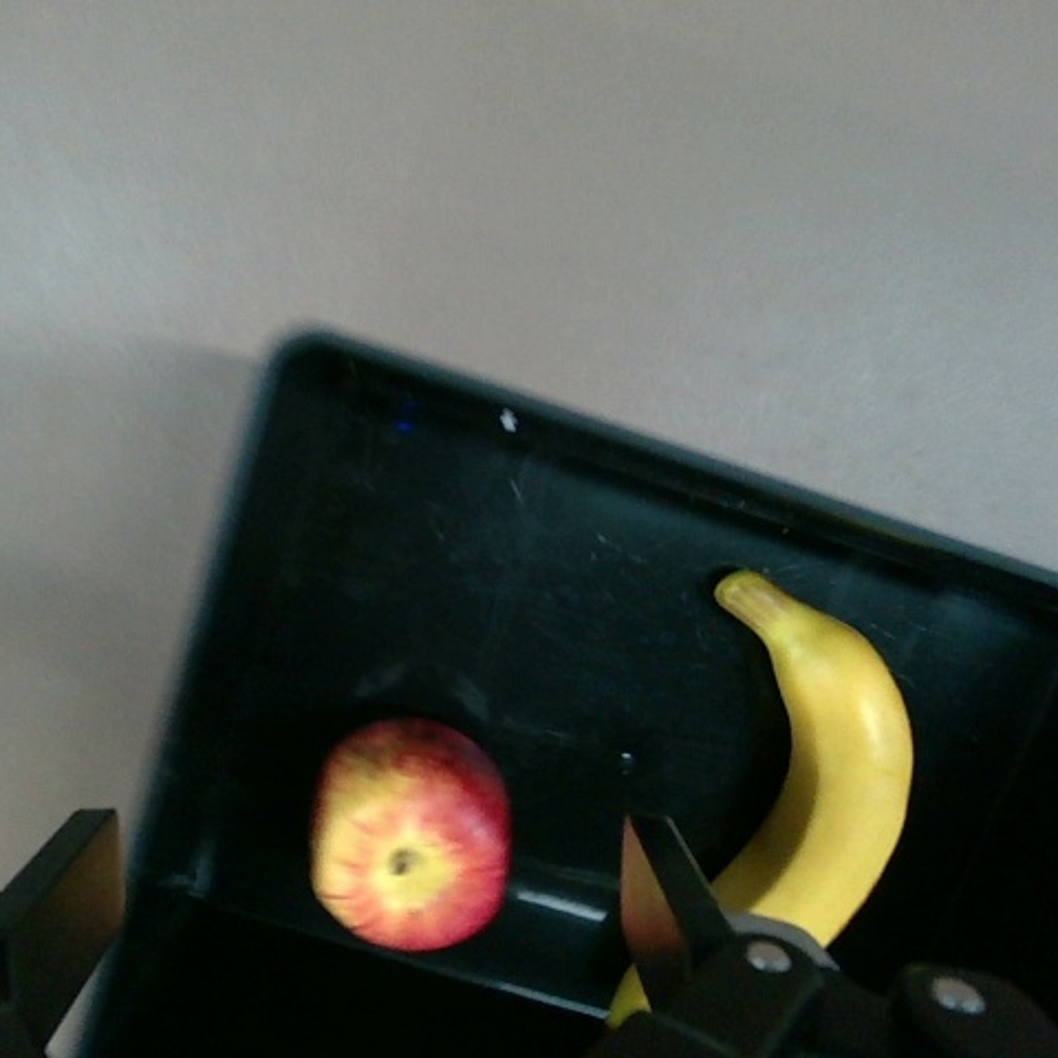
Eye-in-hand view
Q: Tell me if the apple would slide into a 8 centimetres opening without touching the sides.
A: yes
Q: Compute the norm of the vector from the apple at [408, 829] to the banana at [834, 763]. Report lengths in cm. Answer in a sentence.
A: I'd say 14.7 centimetres.
Q: How far back from the lens is the banana (cm)? Tell me briefly.
A: About 29.1 centimetres from the camera.
